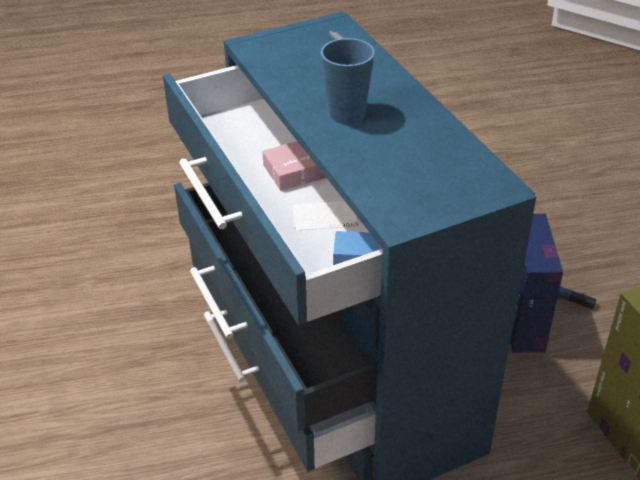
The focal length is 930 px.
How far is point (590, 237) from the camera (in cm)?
188.7
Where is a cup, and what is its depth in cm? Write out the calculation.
Location: (347, 78)
Endpoints: (348, 38), (348, 123)
Apparent size = 123 - 38 = 85 px
Physical size ≈ 11.3 cm
Distance = focal length × physical size / apparent size = 930 × 11.3 / 85 = 123.6 cm
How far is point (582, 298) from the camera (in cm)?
173.2
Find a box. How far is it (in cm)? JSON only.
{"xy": [290, 166], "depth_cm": 132.0}
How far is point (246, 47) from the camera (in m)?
1.43
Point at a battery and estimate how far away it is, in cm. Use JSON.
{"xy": [577, 297], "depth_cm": 173.6}
